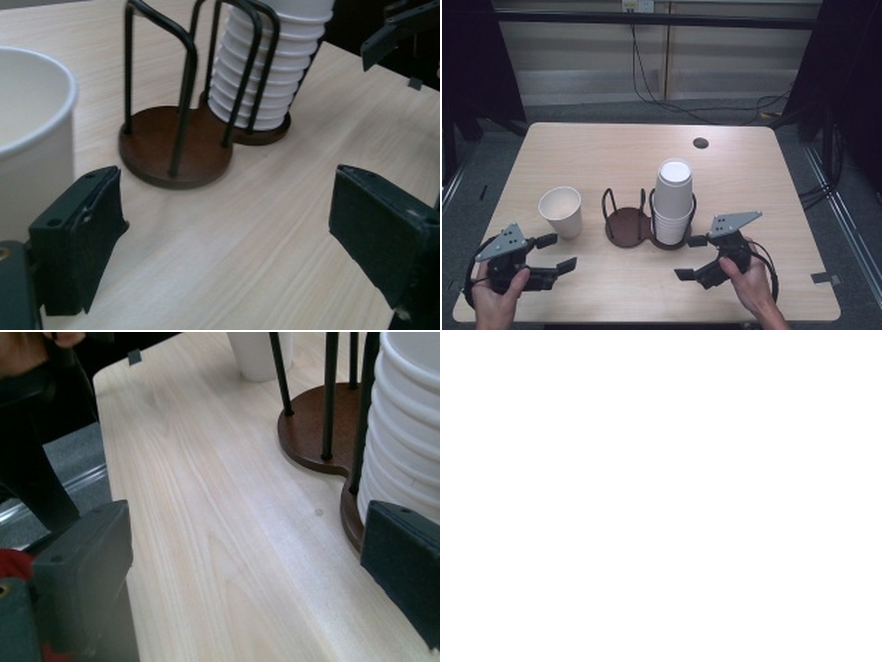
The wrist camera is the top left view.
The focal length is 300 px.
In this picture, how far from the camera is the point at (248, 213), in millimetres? Its depth is about 250 mm.
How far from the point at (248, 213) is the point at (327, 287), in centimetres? Roughly 7.8 cm.
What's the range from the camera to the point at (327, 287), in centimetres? 21.9 cm, roughly.
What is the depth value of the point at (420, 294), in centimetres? 7.0 cm from the camera.
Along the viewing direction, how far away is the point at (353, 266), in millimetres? Estimated at 237 mm.
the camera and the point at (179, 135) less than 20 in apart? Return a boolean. true
